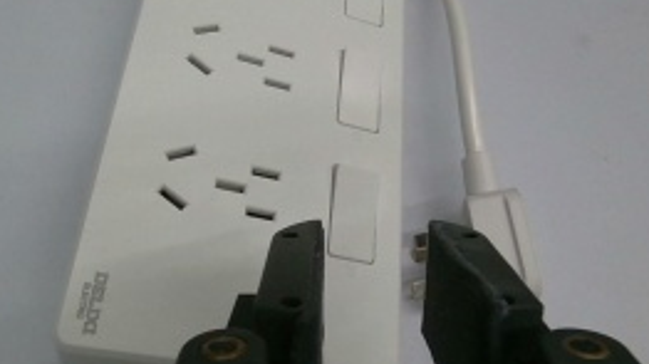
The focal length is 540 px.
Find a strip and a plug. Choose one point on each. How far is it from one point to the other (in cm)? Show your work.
Strip: at (224, 152), depth ≈ 15.1 cm
Plug: at (501, 219), depth ≈ 16.5 cm
Difference in the image plane ≈ 8.4 cm
Depth difference = 16.5 - 15.1 = 1.4 cm
Total distance = sqrt(difference in the image plane^2 + depth difference^2) = sqrt(8.4^2 + 1.4^2) = 8.5 cm
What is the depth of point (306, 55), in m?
0.173
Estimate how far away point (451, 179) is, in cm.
20.8
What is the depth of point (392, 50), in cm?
18.6
